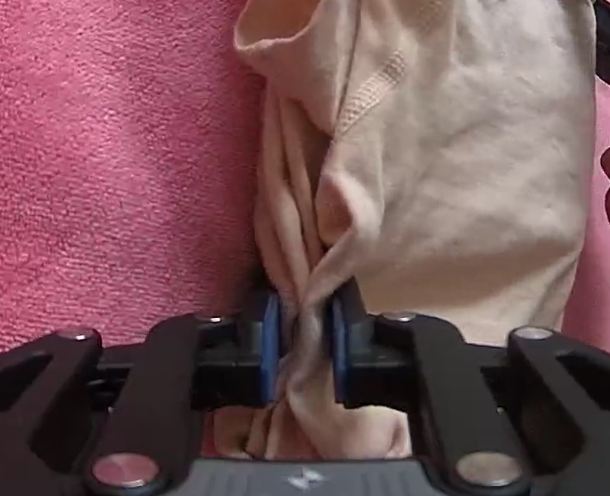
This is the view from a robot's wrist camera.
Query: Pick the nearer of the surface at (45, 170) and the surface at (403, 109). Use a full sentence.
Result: Between the surface at (403, 109) and the surface at (45, 170), the nearer to the camera turns out to be the surface at (45, 170).
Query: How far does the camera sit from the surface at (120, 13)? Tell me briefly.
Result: The camera depth at the surface at (120, 13) is 5.1 inches.
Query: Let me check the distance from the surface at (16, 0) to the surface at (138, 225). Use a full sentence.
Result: The distance separating the surface at (16, 0) and the surface at (138, 225) is roughly 2.2 inches.
